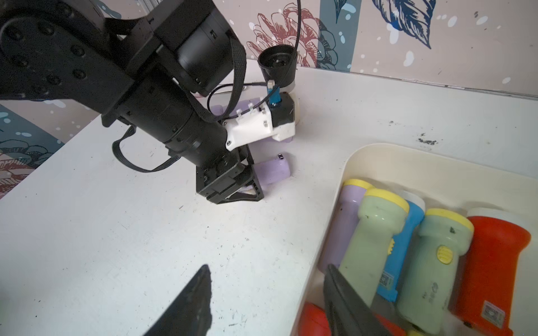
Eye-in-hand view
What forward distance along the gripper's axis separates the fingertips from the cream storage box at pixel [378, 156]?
6.7 inches
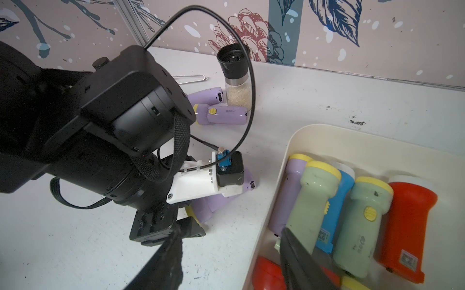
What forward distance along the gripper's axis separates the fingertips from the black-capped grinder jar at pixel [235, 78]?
11.0 inches
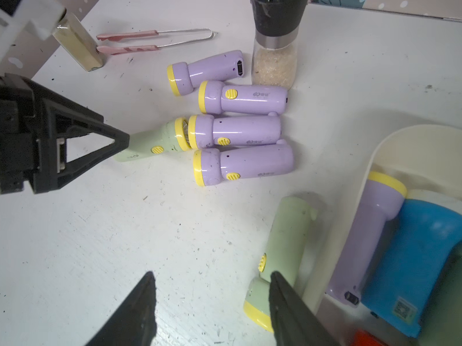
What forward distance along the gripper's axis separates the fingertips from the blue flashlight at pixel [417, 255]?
2.4 inches
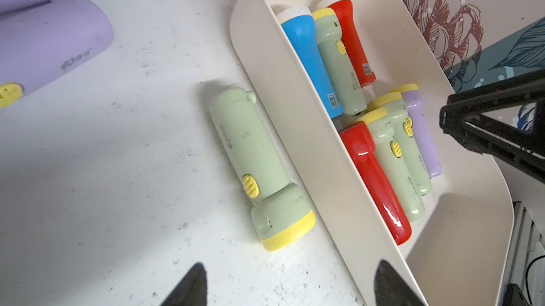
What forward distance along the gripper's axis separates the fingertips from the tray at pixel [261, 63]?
6.8 inches
